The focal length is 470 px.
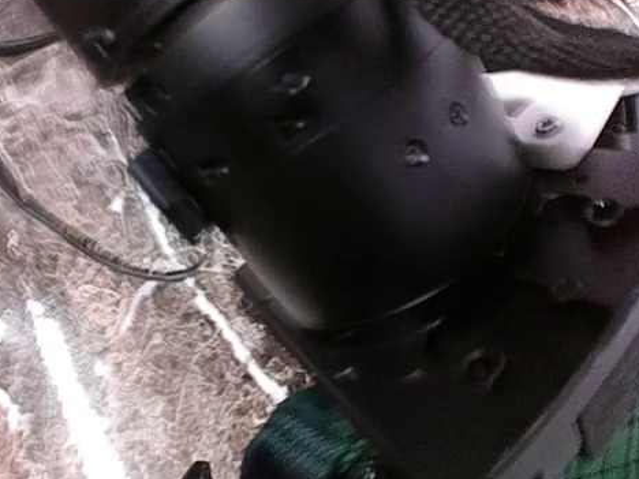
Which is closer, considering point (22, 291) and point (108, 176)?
point (22, 291)

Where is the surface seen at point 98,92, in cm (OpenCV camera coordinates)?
(-12.5, -8.5, 23.8)

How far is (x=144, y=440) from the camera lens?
0.608 ft

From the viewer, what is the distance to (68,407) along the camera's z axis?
18.5 cm

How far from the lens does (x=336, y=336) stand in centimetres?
7.9

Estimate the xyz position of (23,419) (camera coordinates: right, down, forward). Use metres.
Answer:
(-0.139, 0.086, 0.180)

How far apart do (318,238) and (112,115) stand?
0.706 feet

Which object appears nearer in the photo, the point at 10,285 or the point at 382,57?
the point at 382,57

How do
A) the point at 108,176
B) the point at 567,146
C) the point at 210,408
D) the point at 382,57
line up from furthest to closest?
the point at 108,176
the point at 210,408
the point at 567,146
the point at 382,57

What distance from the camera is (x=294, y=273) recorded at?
0.230ft

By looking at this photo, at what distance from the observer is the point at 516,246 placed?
2.85 inches

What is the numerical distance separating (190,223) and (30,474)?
190 mm

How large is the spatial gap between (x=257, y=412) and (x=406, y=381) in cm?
14.7

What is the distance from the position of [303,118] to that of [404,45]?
0.64 inches

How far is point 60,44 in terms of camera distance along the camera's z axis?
248 mm

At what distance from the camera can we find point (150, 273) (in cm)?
21.0

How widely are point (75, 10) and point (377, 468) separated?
3.71 inches

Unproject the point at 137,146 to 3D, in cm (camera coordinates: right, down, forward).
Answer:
(-9.5, -4.9, 22.9)

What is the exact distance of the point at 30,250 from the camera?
0.21m

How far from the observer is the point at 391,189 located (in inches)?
2.40

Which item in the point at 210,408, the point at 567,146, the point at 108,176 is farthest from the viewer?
the point at 108,176

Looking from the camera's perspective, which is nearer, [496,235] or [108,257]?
[496,235]

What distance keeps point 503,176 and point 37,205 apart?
22.8cm
